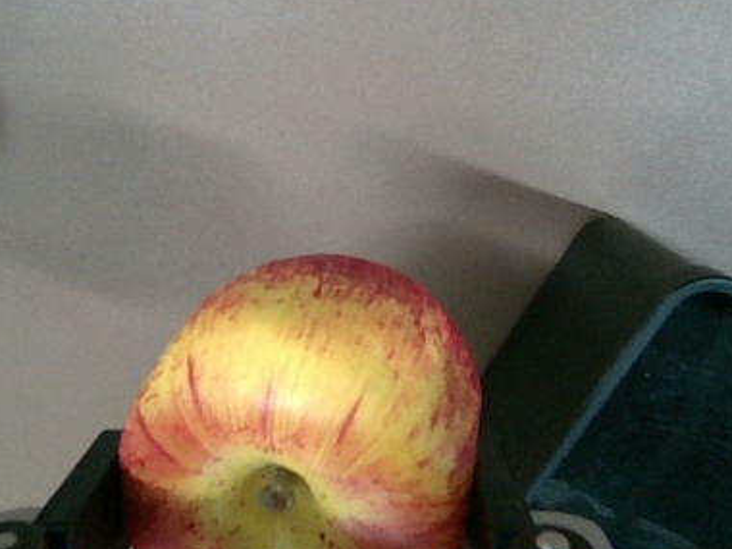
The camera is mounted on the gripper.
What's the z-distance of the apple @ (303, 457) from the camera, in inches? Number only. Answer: 5.0
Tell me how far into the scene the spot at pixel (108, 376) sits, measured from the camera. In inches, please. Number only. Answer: 12.2
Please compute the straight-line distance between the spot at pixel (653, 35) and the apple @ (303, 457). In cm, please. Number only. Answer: 20.5
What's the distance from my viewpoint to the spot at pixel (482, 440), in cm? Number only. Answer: 16.0
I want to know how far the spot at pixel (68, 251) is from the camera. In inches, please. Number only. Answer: 11.6
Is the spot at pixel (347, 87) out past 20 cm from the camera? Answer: yes
